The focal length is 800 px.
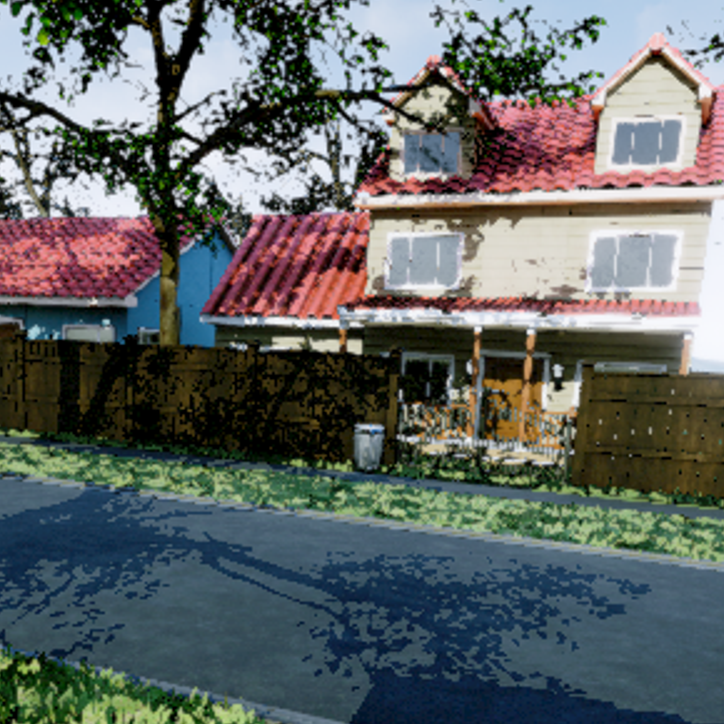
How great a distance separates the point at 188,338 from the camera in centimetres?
2836

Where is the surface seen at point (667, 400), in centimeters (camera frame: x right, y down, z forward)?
(574, 84, 1547)

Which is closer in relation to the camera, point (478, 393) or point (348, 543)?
point (348, 543)

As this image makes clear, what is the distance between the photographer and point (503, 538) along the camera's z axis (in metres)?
11.7

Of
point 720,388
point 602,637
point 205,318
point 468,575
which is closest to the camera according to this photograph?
point 602,637

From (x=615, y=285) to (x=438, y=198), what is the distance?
4734 millimetres

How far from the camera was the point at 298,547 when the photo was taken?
33.9 feet

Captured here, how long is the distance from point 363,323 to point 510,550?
11010mm

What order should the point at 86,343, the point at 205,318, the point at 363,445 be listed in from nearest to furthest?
the point at 363,445, the point at 86,343, the point at 205,318

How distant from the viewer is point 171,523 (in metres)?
11.4

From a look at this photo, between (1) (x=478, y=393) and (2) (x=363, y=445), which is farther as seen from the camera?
(1) (x=478, y=393)

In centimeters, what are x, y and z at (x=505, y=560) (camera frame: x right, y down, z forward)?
(188, 265, 1032)

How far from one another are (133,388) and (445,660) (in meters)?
14.4

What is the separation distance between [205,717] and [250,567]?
395cm

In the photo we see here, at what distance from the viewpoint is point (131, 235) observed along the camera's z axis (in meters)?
28.7

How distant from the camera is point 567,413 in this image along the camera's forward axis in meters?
18.2

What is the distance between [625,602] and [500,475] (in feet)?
26.3

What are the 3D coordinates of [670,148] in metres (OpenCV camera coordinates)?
(6.85, -4.56, 19.43)

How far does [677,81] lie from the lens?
19388mm

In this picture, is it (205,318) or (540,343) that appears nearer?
(540,343)

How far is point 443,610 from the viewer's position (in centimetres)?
798

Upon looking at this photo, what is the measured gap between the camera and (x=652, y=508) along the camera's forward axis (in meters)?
14.4

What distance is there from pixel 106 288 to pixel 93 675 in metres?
20.8
